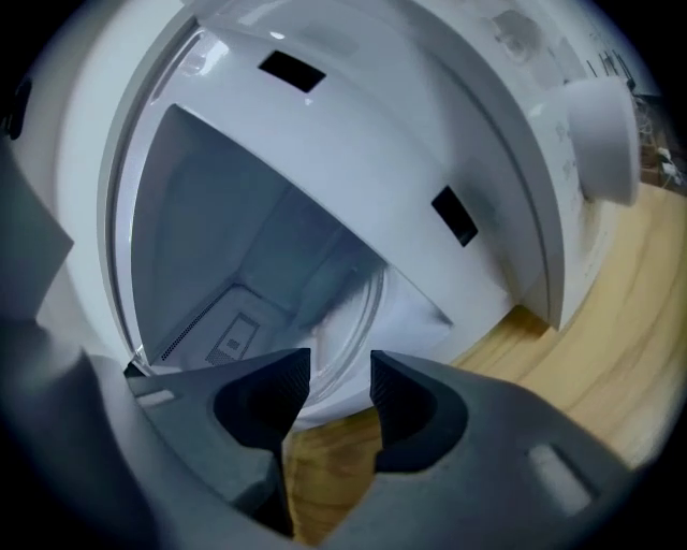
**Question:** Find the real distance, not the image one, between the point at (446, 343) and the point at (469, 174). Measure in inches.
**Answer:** 3.3 inches

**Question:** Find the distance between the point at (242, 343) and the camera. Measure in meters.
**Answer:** 0.287 meters

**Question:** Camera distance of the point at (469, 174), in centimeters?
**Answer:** 4.3 centimeters

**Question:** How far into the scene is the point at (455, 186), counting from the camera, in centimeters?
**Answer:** 4.6 centimeters

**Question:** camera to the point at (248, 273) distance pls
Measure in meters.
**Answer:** 0.339 meters

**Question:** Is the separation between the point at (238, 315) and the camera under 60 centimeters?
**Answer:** yes

